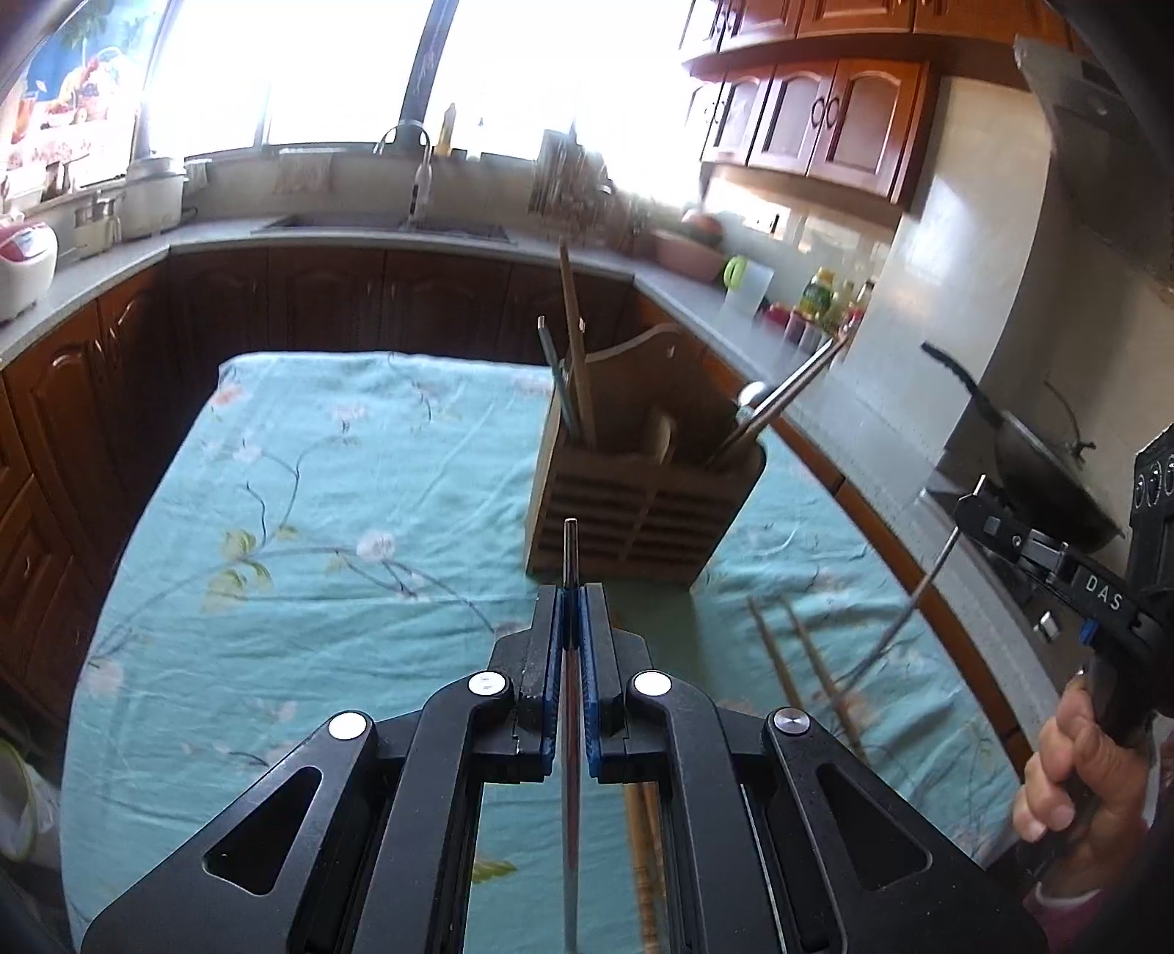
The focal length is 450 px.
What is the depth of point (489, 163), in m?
1.347
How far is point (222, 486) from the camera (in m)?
0.309
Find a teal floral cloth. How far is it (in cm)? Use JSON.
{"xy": [323, 551], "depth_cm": 29.7}
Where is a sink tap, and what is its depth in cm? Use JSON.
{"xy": [422, 187], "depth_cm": 125.6}
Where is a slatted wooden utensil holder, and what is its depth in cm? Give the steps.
Location: (650, 518)
Edge pixels: (640, 578), (656, 328)
Size in pixels = sqrt((656 - 640)^2 + (578 - 328)^2) = 251 px
Actual size: about 18.8 cm
Distance = focal length * actual size / size in pixels = 450 * 18.8 / 251 = 33.7 cm
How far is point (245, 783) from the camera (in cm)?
15.5
